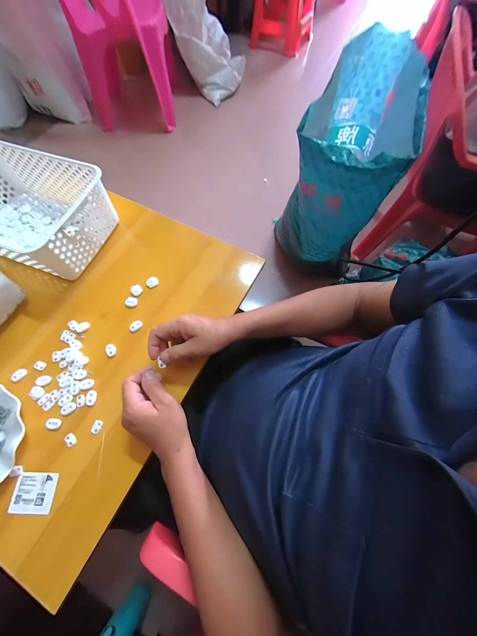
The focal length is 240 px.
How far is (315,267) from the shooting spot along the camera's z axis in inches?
40.76

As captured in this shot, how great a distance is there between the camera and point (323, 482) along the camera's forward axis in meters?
0.204

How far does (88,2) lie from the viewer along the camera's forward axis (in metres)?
1.162

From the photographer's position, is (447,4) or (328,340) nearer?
(328,340)

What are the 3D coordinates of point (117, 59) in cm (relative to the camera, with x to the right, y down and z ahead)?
(-75.2, -160.4, 147.6)

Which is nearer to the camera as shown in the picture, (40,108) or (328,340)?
(328,340)

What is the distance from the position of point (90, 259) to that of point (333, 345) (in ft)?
1.648

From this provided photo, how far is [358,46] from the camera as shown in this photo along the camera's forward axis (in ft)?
1.831

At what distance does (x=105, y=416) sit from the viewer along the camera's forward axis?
0.382 meters

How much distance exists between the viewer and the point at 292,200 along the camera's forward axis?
0.865 meters

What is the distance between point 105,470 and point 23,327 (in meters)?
0.301

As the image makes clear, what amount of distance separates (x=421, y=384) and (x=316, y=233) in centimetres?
65.7

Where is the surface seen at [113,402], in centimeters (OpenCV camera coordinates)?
(-20.6, 13.9, 39.0)

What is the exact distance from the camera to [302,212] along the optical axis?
0.759 m

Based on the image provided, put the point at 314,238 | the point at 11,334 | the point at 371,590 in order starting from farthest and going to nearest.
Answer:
the point at 314,238, the point at 11,334, the point at 371,590

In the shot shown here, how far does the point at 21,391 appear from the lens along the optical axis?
0.391 metres

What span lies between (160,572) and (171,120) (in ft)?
6.309

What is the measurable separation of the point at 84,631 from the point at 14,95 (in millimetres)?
2404

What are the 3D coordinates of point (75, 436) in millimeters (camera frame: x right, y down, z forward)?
(-254, 185, 371)

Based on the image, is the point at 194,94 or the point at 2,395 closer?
the point at 2,395

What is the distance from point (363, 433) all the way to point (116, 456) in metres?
0.352

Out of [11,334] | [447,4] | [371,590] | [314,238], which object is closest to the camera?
[371,590]

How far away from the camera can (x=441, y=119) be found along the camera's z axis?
1.953 ft
